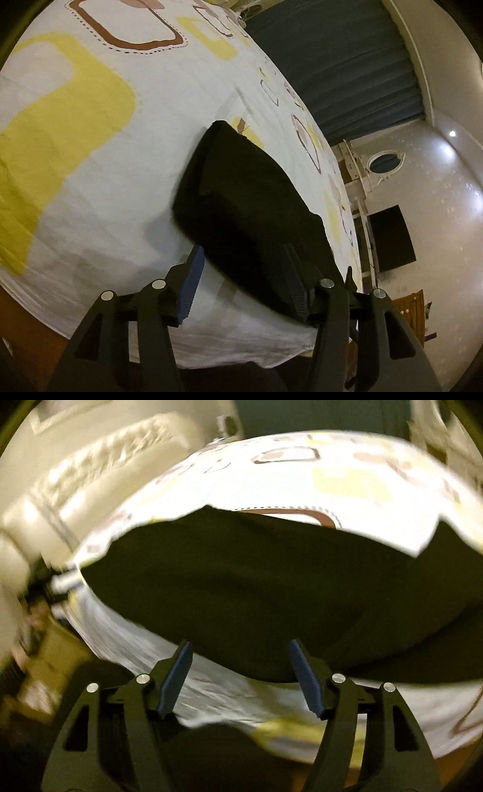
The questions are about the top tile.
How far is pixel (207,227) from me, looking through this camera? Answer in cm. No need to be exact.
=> approx. 15 centimeters
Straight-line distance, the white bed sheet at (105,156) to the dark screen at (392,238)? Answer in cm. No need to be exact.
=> approx. 245 centimeters
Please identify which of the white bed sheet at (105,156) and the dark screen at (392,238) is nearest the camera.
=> the white bed sheet
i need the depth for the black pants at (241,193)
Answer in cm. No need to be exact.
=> approx. 18 centimeters
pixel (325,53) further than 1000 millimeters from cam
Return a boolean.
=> true
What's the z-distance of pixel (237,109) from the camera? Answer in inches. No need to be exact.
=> approx. 12 inches
